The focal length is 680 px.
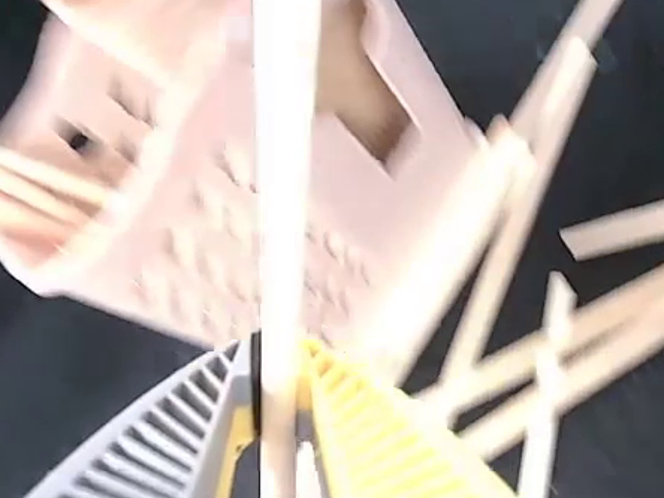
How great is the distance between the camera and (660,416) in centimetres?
24.7

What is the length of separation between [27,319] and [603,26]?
1.299 ft

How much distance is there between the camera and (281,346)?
0.118m

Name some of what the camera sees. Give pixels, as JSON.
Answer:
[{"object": "basket", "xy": [217, 181]}]

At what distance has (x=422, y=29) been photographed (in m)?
0.383

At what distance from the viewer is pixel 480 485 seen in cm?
9.0

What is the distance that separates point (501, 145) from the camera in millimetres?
326

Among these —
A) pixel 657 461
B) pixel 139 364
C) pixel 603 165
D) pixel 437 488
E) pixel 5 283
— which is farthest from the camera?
pixel 5 283

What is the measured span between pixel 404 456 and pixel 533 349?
19.5cm

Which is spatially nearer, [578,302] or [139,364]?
[578,302]

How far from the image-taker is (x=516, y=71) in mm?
339

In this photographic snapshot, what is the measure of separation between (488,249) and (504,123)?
6.6 cm

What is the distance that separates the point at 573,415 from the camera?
0.858 feet

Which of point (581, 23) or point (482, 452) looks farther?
point (581, 23)

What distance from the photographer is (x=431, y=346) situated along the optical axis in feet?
0.992

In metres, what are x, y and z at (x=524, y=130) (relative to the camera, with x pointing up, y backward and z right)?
(0.055, -0.323, 0.090)

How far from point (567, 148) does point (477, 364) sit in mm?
104

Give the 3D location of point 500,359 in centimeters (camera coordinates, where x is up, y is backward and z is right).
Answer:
(-4.6, -28.4, 6.9)
